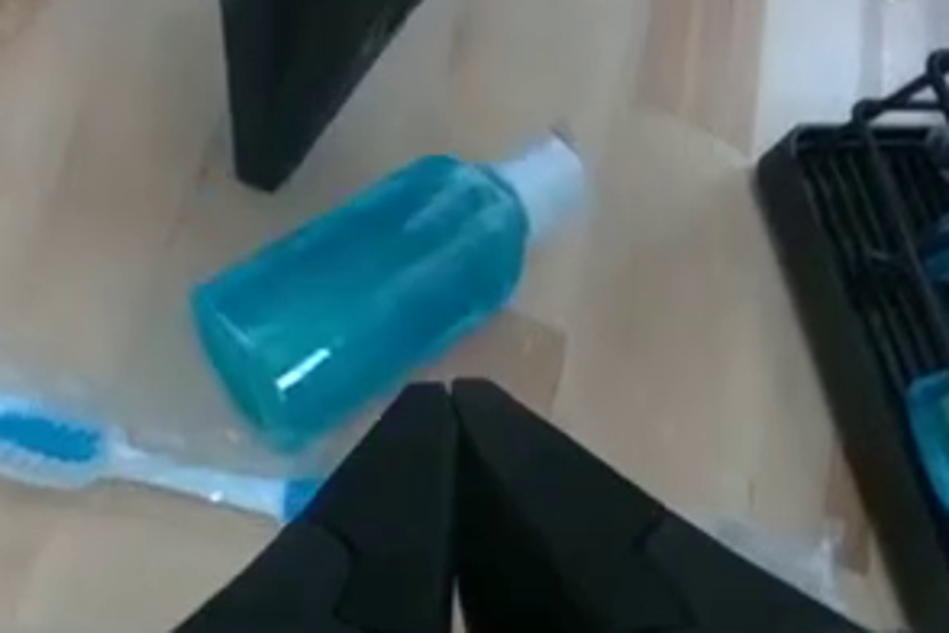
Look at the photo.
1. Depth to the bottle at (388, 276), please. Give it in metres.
approx. 0.204 m
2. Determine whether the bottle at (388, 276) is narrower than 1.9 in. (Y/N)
Y
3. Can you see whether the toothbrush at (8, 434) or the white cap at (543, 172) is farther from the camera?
the white cap
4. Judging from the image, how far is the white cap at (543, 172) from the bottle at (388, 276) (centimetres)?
approx. 5.5 cm
